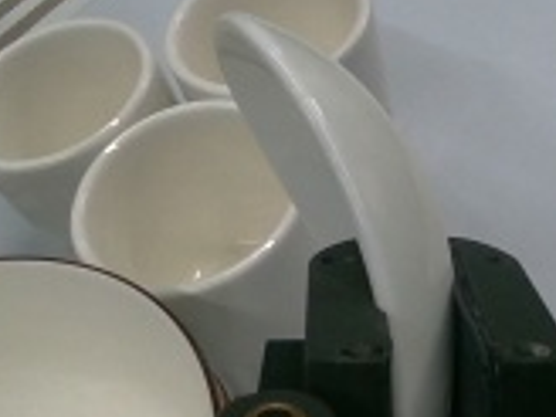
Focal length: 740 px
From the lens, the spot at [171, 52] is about twenty-three centimetres away.
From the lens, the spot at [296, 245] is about eighteen centimetres away.
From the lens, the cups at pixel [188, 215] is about twenty-three centimetres away.
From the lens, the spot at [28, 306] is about seventeen centimetres away.
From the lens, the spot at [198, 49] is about twenty-four centimetres away.
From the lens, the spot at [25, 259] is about seventeen centimetres away.
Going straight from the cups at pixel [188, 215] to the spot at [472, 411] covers sixteen centimetres.
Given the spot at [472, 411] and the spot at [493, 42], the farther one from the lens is the spot at [493, 42].
